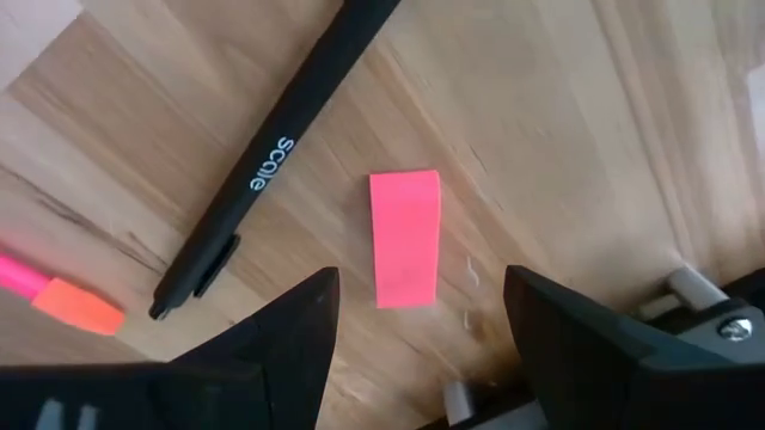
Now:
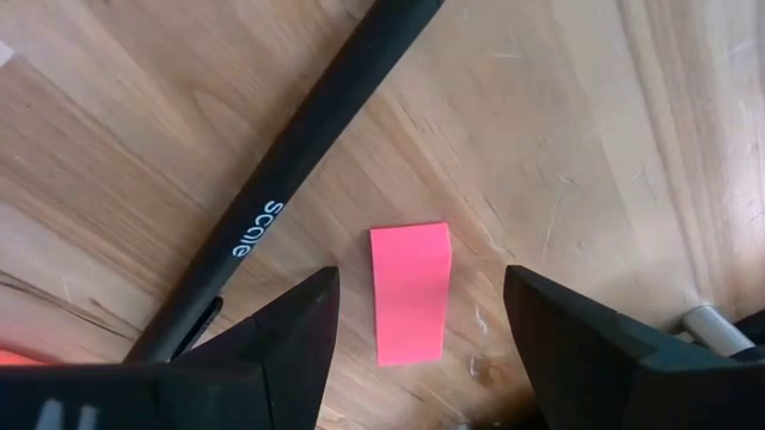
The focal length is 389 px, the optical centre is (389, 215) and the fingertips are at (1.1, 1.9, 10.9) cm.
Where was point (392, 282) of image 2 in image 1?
[388, 227]
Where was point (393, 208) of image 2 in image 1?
[389, 154]
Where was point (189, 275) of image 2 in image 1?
[211, 211]
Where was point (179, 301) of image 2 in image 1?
[202, 237]
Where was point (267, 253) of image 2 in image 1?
[279, 193]
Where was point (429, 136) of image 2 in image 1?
[419, 87]
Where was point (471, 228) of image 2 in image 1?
[459, 176]
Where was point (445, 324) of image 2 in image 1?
[437, 272]
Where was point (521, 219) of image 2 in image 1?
[505, 169]
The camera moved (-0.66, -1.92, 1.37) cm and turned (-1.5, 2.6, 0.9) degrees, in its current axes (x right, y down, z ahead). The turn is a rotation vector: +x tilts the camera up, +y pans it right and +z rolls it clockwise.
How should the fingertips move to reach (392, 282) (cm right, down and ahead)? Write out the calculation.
In image 1: (388, 227)
Lens distortion: small
Without the rotation = (388, 227) rotated by (1.5, -2.6, -0.9) degrees = (370, 217)
Disparity in y = 217 - 282 = -65 px
Pixels from centre = 217 - 215 = 2 px
Depth = (focal length × move down - pixels from centre × move ahead) / disparity = (389 × (-1.92) - 2 × 1.37) / (-65) = (-746.88 - 2.74) / (-65) = -749.62 / (-65) = 11.5 cm
Right of the camera = (x - centre x) × depth / focal length = (392 - 389) × 11.5 / 389 = 0.1 cm
Down from the camera = (y - centre y) × depth / focal length = (282 - 215) × 11.5 / 389 = 2.0 cm
From the fingertips = (right, down, depth) - fingertips = (0.1, 2.0, 11.5) - (1.1, 1.9, 10.9) = (-1.0, 0.1, 0.6) cm
Between the fingers? yes
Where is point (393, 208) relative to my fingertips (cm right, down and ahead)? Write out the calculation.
In image 1: (389, 154)
Lens distortion: small
Without the rotation = (389, 154) rotated by (1.5, -2.6, -0.9) degrees = (370, 144)
Disparity in y = 144 - 208 = -64 px
Pixels from centre = 144 - 215 = -71 px
Depth = (focal length × move down - pixels from centre × move ahead) / disparity = (389 × (-1.92) - (-71) × 1.37) / (-64) = (-746.88 - (-97.27)) / (-64) = -649.61 / (-64) = 10.2 cm
Right of the camera = (x - centre x) × depth / focal length = (393 - 389) × 10.2 / 389 = 0.1 cm
Down from the camera = (y - centre y) × depth / focal length = (208 - 215) × 10.2 / 389 = -0.2 cm
From the fingertips = (right, down, depth) - fingertips = (0.1, -0.2, 10.2) - (1.1, 1.9, 10.9) = (-1.0, -2.1, -0.7) cm
Between the fingers? no
